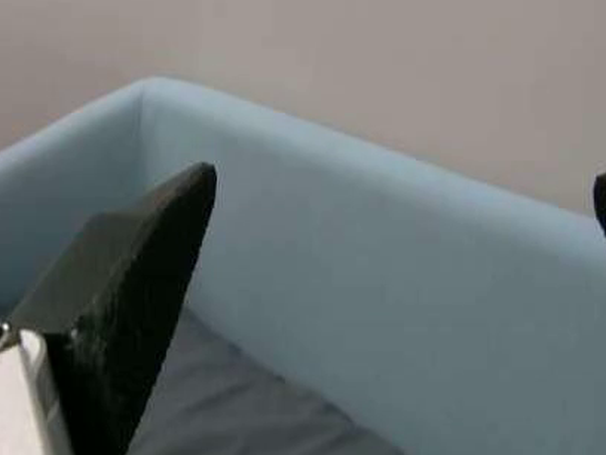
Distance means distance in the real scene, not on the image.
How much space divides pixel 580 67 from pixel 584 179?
0.09 meters

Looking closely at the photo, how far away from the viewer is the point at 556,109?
0.50 m

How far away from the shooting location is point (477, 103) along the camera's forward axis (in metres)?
0.55

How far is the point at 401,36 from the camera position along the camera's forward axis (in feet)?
1.99

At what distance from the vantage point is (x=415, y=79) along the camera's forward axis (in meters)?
0.60

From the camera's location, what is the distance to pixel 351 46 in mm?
657

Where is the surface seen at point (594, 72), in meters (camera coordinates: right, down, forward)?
(0.314, -0.125, 0.475)

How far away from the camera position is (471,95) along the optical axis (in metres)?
0.56

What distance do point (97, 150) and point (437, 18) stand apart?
745 mm

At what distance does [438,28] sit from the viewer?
576mm

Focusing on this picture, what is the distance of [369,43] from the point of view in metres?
0.64

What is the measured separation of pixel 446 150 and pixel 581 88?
0.538 feet

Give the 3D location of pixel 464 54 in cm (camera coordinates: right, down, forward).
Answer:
(19.7, -15.8, 56.0)

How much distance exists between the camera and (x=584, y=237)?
1.296 feet

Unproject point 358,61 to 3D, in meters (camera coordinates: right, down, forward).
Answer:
(0.077, -0.171, 0.651)
